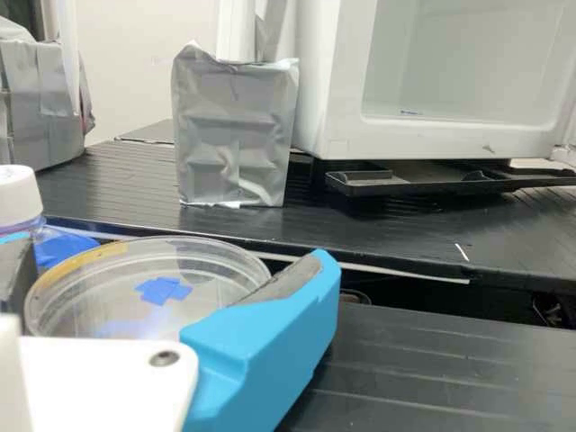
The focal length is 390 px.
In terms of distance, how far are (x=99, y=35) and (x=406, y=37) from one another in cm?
81.7

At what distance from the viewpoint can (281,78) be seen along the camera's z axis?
0.297 meters

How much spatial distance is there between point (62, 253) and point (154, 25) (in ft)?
3.217

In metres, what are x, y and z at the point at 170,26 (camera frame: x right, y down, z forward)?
(-0.317, -0.497, 1.038)

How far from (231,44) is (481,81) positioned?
39.0cm

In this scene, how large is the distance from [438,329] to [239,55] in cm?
22.6

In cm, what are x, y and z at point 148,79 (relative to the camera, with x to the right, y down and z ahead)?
(-39.2, -37.2, 107.8)

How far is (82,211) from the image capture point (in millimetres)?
302

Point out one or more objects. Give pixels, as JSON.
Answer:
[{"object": "round petri dish", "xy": [116, 301]}]

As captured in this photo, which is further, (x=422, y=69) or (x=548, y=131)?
(x=422, y=69)

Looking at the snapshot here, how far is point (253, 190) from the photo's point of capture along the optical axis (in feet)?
1.081

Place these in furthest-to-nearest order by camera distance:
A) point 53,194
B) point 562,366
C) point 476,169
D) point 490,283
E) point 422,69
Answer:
point 422,69 > point 476,169 > point 53,194 > point 490,283 > point 562,366

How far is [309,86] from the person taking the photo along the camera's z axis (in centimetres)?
34.1

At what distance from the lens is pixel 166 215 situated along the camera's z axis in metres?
0.306

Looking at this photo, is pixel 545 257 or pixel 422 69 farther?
pixel 422 69

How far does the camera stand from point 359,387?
0.144m

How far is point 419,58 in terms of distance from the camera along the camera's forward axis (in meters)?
0.624

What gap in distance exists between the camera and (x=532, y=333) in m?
0.182
